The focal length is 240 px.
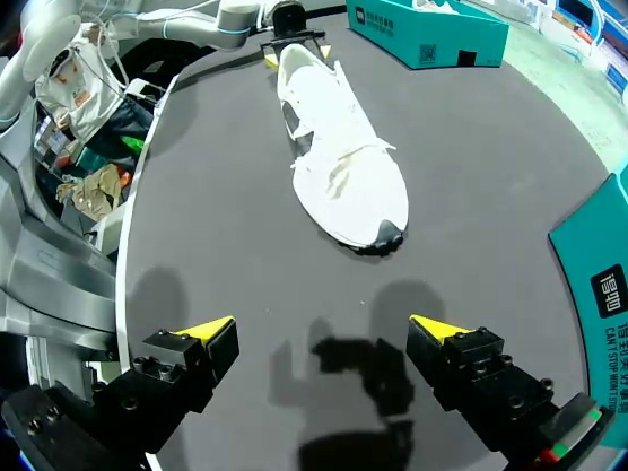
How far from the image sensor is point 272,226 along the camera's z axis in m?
0.282

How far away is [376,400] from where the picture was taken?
0.596ft

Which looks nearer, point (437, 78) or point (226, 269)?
point (226, 269)

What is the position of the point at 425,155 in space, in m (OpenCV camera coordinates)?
(0.147, -0.107, 0.281)

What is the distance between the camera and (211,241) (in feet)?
0.965

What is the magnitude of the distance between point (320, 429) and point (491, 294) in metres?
0.223

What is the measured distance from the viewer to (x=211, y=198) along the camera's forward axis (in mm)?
326

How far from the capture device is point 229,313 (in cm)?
24.8

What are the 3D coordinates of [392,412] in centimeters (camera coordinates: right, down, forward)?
(7.3, 16.9, 17.2)

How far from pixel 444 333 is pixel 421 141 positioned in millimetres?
283

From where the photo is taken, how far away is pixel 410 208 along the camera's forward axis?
25.5cm

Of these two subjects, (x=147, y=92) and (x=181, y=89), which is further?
(x=147, y=92)

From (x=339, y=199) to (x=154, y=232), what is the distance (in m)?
0.309

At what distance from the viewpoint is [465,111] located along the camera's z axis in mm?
304

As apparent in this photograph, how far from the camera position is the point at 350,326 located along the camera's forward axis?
0.218 metres

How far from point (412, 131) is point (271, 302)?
0.968 feet

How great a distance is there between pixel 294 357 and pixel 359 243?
5.10 inches

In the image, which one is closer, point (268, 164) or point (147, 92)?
point (268, 164)

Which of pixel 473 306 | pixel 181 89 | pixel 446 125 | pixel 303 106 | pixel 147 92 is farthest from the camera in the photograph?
pixel 147 92

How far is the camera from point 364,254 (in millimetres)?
245

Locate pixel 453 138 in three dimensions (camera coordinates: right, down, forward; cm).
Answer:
(20.1, -14.2, 28.5)

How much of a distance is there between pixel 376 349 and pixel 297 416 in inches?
4.17

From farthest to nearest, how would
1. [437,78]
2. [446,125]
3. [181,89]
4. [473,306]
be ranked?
[181,89] → [437,78] → [446,125] → [473,306]
